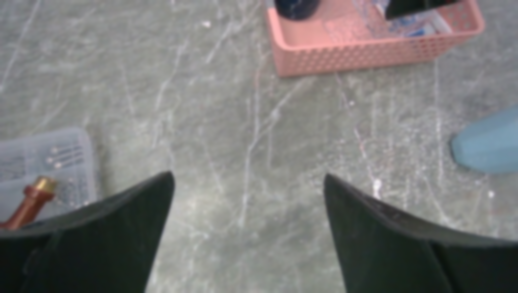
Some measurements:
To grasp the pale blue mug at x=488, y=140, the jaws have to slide right.
